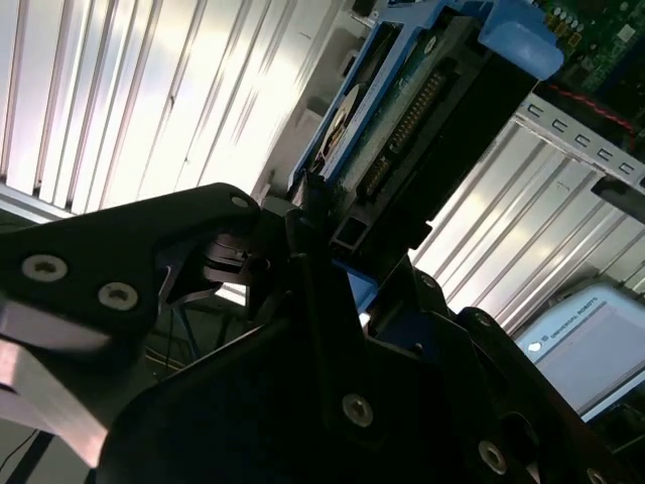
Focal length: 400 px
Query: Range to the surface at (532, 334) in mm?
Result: 555 millimeters
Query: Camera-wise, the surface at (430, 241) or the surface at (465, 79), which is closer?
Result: the surface at (465, 79)
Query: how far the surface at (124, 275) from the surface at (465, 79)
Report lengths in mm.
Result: 89 millimeters
